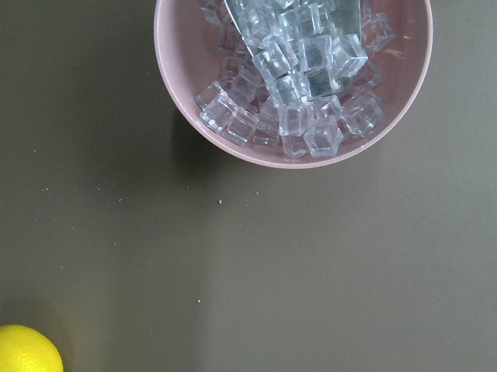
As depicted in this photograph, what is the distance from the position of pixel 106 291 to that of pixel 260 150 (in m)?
0.21

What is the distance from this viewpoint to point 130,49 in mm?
354

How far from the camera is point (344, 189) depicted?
13.77 inches

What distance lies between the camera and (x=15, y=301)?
35.4 centimetres

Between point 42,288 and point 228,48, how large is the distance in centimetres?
29.5

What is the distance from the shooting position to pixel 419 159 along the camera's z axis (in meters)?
0.35

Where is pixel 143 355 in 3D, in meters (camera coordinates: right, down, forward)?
(-0.105, 0.169, 0.353)

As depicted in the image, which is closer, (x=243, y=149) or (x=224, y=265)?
(x=243, y=149)

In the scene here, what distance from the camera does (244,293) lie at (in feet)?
1.15

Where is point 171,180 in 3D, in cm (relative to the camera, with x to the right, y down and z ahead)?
(-7.7, -0.5, 35.3)

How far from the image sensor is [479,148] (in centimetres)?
34.8

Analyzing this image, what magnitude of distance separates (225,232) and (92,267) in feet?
0.44

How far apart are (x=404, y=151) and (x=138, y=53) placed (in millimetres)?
278

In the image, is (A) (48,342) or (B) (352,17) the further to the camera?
(A) (48,342)

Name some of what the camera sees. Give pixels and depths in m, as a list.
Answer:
- pink ice bowl (295,77): 0.268 m

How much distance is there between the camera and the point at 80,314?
354 mm

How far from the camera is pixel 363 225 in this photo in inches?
13.76
